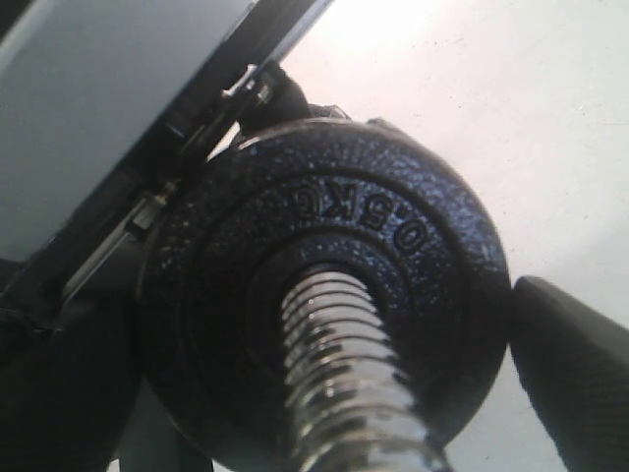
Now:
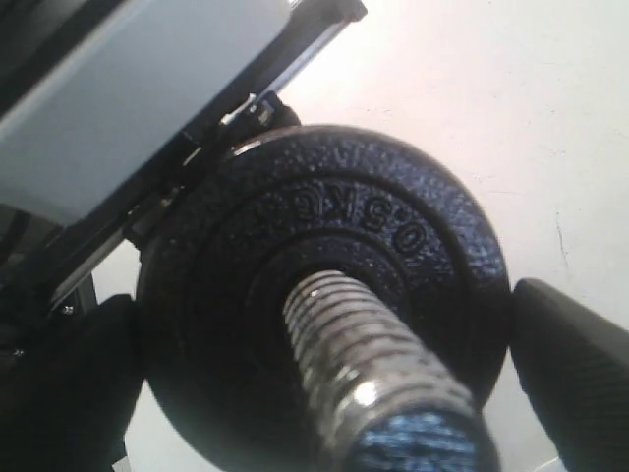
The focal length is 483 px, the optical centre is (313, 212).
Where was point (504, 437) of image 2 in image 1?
out of view
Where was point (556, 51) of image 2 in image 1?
out of view
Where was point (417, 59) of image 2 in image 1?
out of view
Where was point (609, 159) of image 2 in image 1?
out of view
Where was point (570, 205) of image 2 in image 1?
out of view
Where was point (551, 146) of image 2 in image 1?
out of view
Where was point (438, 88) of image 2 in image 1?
out of view
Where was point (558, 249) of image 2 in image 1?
out of view
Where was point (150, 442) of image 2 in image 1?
hidden
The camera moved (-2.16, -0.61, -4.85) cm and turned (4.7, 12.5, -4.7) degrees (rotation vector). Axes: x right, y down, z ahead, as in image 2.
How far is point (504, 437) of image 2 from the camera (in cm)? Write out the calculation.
Match in image 1: out of view, so can't triangulate
Depth by eye ≈ 28.5 cm
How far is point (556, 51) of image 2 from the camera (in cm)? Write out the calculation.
Match in image 1: out of view, so can't triangulate
Depth by eye ≈ 37.6 cm
